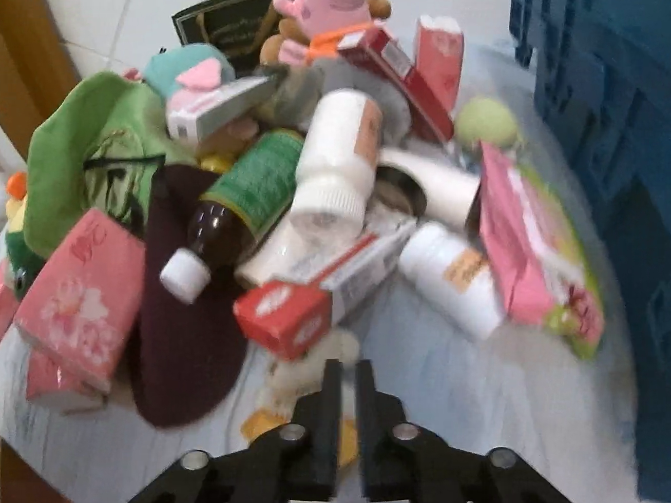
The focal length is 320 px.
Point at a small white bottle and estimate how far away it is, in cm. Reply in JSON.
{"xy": [443, 266], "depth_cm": 17.1}
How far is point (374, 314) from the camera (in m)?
0.18
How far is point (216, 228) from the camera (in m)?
0.15
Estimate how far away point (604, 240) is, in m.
0.21
